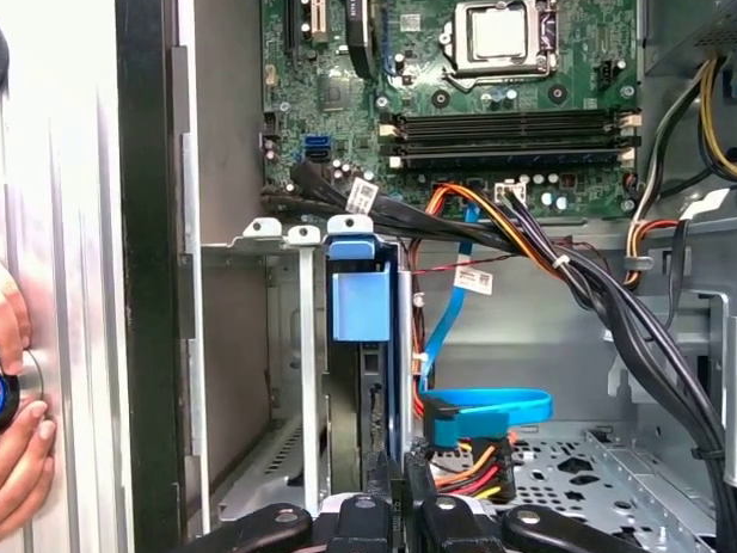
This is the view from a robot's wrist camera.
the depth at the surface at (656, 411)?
28.7 centimeters.
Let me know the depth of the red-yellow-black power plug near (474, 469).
17.3 centimeters.
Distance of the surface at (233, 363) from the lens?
26.7 centimeters.
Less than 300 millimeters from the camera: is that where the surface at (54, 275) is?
No.
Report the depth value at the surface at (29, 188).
36.2 centimeters.
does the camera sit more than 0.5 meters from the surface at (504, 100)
No.
